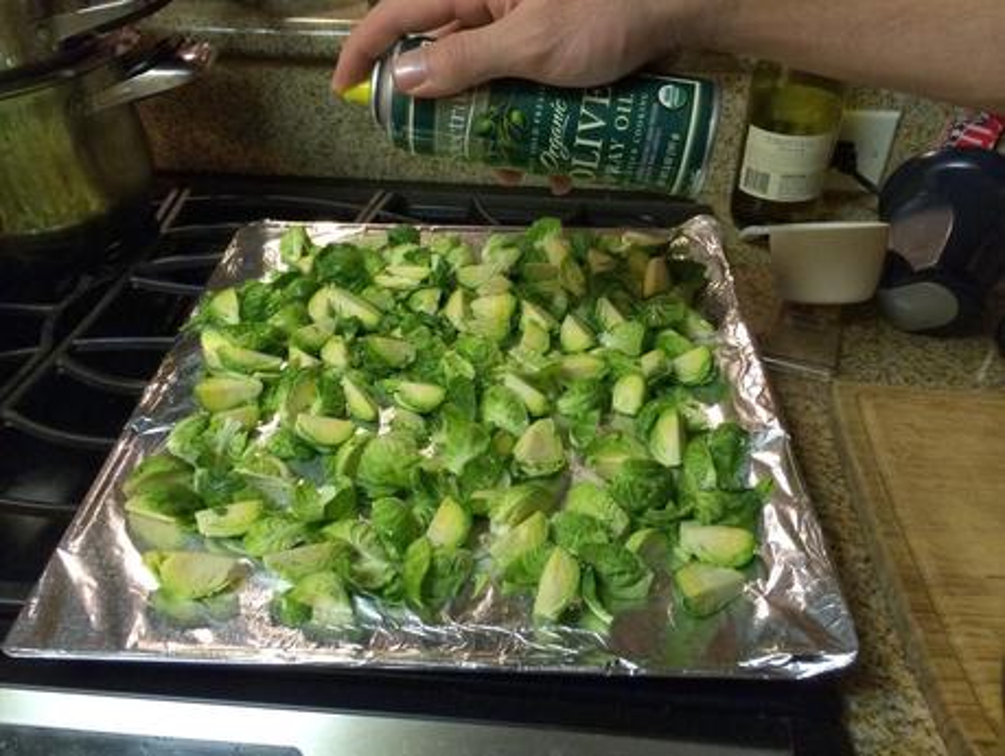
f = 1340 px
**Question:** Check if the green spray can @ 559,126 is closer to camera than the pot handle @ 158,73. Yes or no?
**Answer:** Yes.

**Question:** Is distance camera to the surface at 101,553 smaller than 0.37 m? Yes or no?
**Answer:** No.

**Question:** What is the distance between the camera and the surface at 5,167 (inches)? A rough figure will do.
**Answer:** 31 in.

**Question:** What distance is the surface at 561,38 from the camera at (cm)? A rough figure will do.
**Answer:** 64 cm.

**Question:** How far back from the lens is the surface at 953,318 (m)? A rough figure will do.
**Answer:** 0.79 m.

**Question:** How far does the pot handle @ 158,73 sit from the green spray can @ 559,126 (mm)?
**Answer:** 267 mm.

